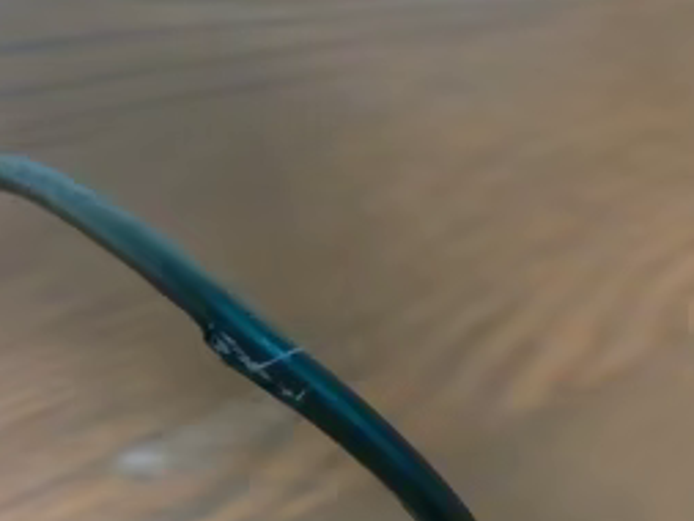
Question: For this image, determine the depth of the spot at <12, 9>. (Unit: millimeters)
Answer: Around 456 mm.

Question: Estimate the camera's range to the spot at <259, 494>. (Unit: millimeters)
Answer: Around 373 mm.

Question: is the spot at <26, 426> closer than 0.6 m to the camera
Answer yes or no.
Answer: Yes.

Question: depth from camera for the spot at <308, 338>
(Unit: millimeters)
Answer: Around 406 mm.

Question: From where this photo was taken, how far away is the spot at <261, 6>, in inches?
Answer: Around 18.9 in.

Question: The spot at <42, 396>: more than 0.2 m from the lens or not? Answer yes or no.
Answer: Yes.

